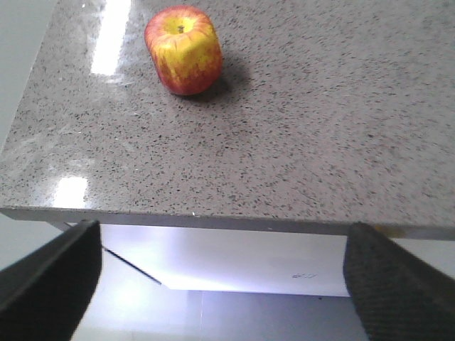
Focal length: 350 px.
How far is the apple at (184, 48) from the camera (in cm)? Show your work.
Real span ≈ 5.9 cm
Edges: (153, 61), (216, 37)
Apparent span = √((216 − 153)² + (61 − 37)²) = 67 px
Distance from the camera = focal length × real span / apparent span = 350 × 5.9 / 67 = 30.8 cm
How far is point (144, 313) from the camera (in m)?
0.97
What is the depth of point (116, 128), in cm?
33.4
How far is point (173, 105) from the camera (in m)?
0.34
